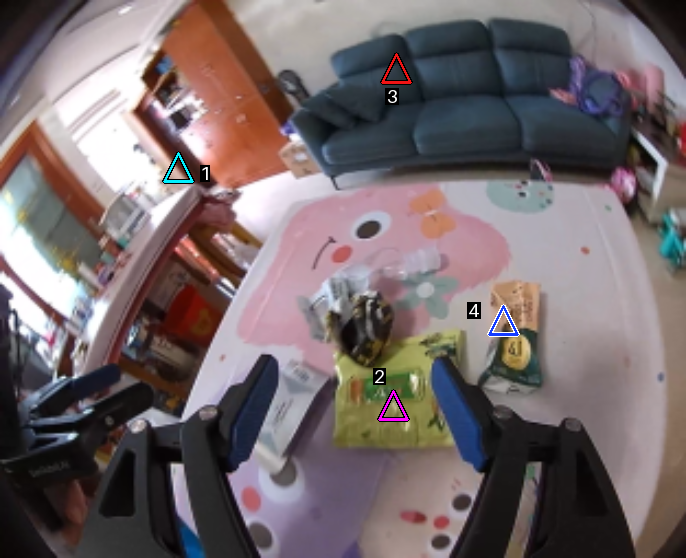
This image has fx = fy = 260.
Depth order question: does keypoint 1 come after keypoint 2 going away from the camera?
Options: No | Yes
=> Yes
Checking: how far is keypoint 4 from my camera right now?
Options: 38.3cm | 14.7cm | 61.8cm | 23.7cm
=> 23.7cm
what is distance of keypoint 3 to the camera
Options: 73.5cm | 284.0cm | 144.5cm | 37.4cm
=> 144.5cm
